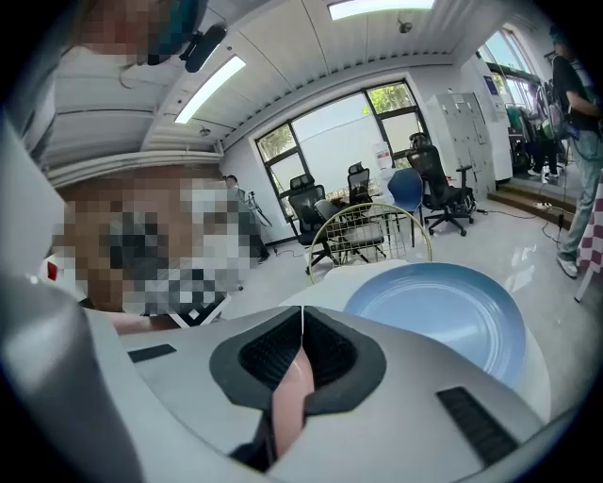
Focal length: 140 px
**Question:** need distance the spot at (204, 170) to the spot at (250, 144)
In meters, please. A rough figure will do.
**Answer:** The distance is about 1.19 meters.

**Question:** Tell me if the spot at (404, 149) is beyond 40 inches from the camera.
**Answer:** yes

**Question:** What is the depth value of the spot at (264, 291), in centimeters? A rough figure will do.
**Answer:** The depth is 162 centimeters.

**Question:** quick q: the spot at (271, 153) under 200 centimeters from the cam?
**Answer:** no

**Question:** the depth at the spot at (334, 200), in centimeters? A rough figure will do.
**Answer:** 277 centimeters or so.

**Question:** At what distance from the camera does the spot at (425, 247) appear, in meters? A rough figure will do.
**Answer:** The spot at (425, 247) sits about 1.22 meters away.

